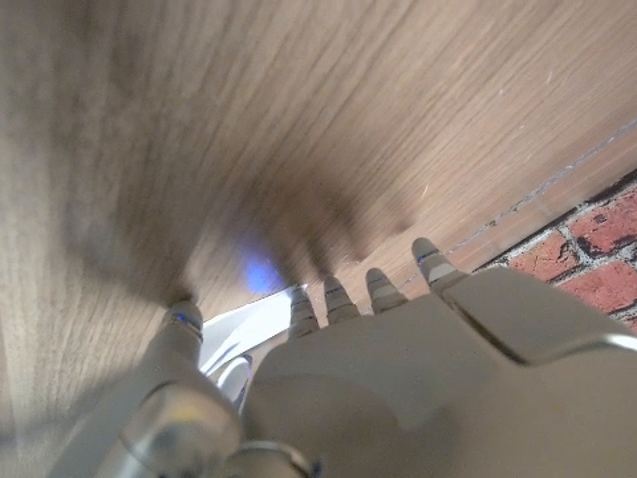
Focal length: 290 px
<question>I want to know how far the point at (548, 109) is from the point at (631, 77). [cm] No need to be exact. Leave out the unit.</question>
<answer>6</answer>
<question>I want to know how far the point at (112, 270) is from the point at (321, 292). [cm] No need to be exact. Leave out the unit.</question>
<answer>13</answer>
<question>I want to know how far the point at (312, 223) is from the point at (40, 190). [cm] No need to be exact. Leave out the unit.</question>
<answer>10</answer>
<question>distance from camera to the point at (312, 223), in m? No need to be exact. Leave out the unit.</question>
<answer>0.15</answer>
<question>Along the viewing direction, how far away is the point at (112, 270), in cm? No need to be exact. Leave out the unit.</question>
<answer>11</answer>
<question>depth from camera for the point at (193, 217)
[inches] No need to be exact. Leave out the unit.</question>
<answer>4</answer>
